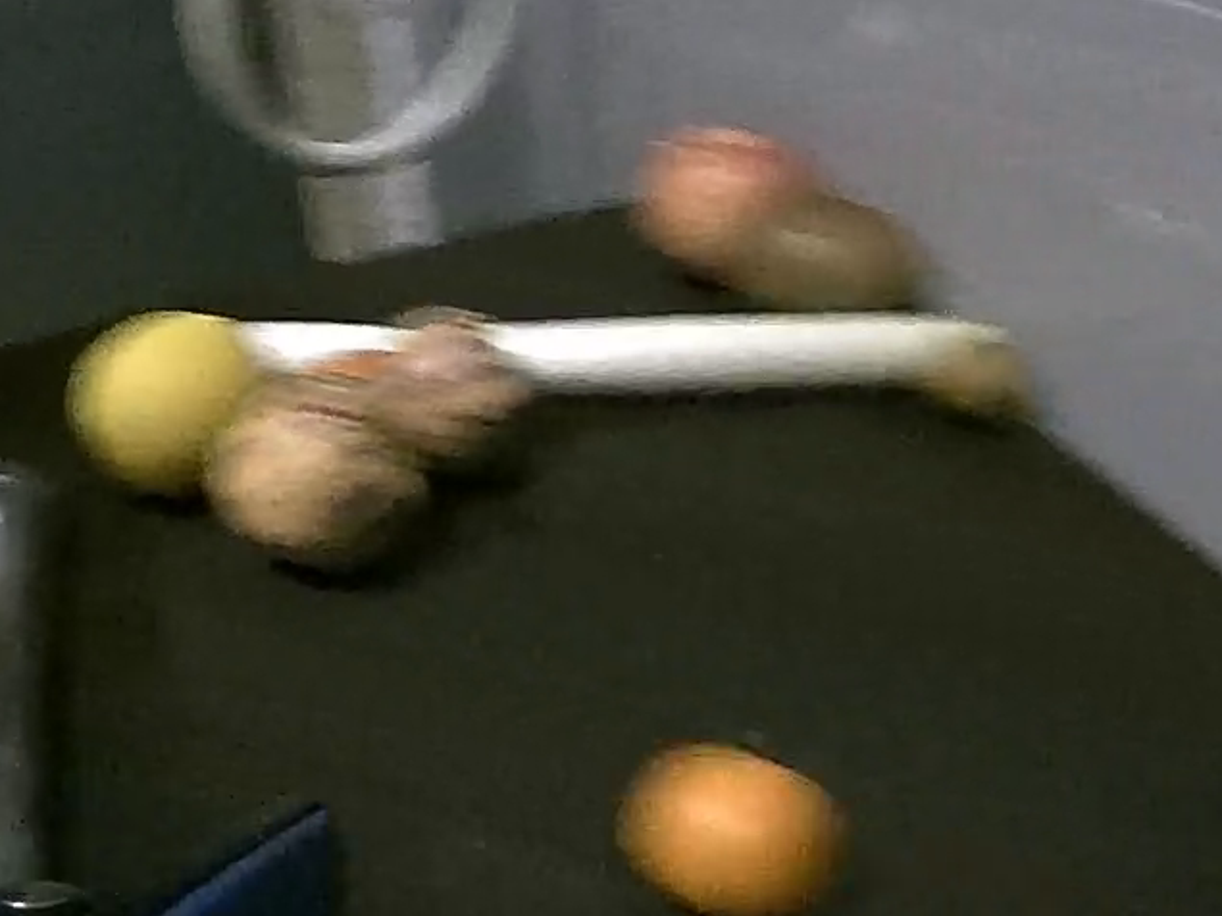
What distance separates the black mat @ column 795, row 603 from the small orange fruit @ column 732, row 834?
about 0.116 metres
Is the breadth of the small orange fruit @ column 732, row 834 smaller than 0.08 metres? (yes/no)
yes
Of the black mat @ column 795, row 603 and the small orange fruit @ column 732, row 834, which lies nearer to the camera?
the small orange fruit
